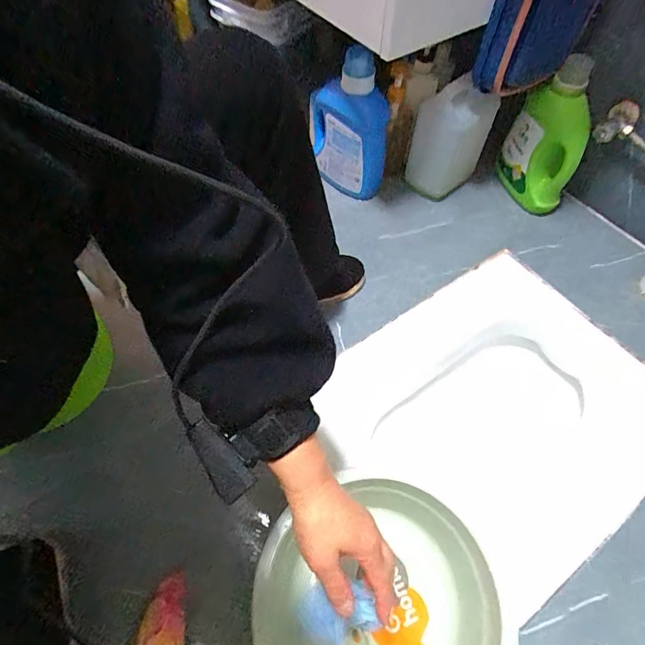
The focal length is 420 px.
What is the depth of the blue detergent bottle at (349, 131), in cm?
82.7
